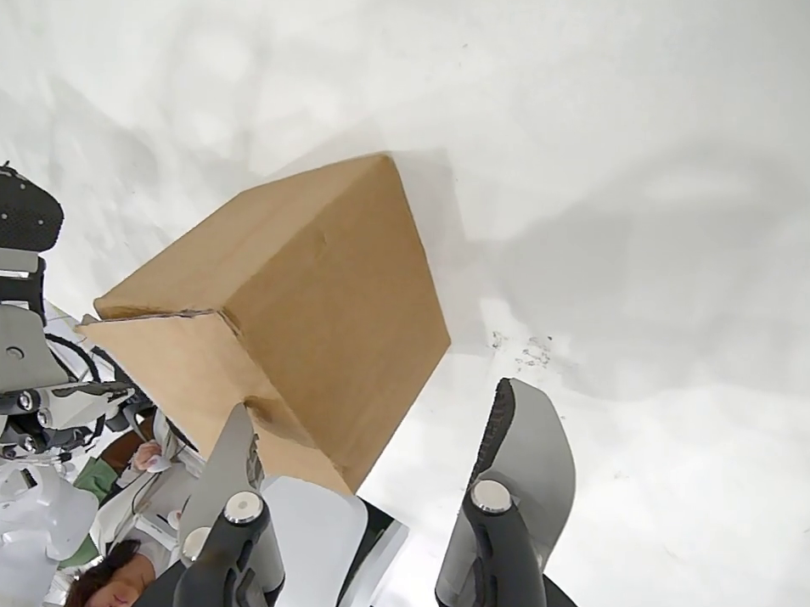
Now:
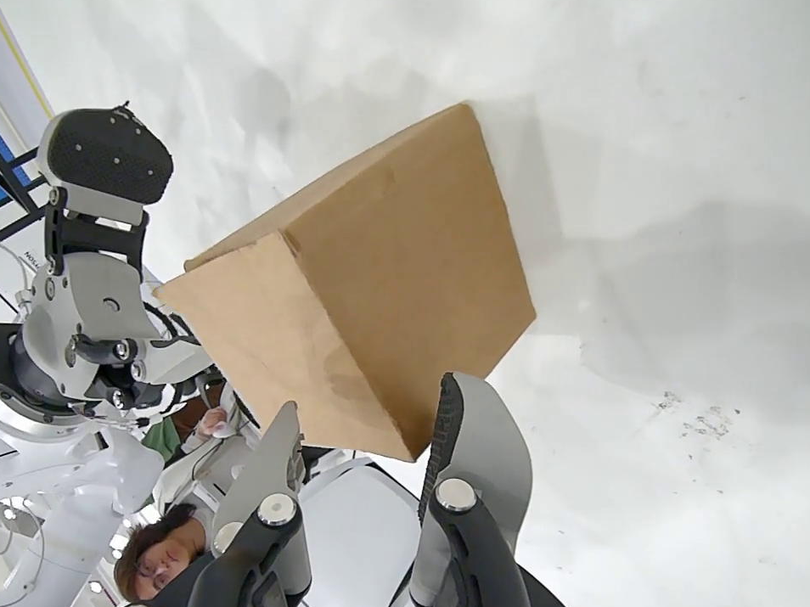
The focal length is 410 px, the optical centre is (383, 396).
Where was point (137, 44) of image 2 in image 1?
[12, 106]
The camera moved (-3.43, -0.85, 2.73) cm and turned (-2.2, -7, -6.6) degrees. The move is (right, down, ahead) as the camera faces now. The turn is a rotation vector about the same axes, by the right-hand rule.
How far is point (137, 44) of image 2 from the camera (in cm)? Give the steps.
In image 1: (12, 106)
Lens distortion: too large to triangulate
Depth ≈ 21.3 cm
